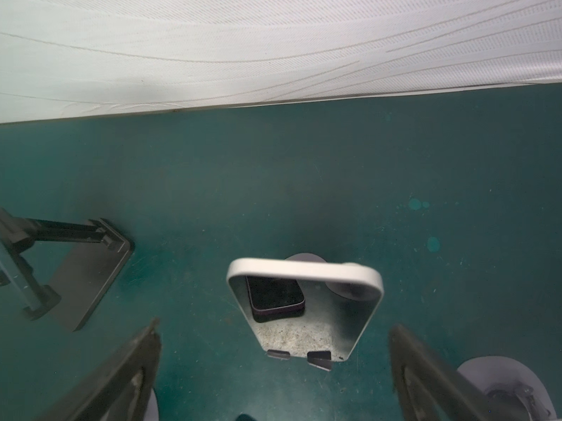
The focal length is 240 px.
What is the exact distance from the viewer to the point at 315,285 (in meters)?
0.10

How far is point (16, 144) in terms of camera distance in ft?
1.18

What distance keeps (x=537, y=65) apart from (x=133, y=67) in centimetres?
47.6

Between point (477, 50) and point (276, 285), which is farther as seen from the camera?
point (477, 50)

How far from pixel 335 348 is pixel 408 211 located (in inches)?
6.58

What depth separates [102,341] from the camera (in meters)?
0.27

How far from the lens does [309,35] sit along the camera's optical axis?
0.24 m

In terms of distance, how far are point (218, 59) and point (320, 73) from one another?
0.12 metres

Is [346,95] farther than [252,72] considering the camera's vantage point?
Yes

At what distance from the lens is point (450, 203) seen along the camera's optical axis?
269 mm

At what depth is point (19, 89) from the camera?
316 mm

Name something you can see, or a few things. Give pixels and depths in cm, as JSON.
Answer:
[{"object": "back wall", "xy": [253, 53], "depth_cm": 26.0}, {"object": "phone", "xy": [326, 321], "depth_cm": 13.7}]

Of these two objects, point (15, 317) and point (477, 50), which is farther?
point (15, 317)

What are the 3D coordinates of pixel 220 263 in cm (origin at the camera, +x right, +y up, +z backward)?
(-7.1, -5.8, -28.1)

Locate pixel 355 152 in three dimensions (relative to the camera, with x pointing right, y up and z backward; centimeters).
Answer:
(9.1, 6.7, -29.4)

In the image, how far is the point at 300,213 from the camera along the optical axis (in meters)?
0.28

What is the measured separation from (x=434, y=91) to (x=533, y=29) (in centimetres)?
9.1

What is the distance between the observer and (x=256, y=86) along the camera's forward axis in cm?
30.7
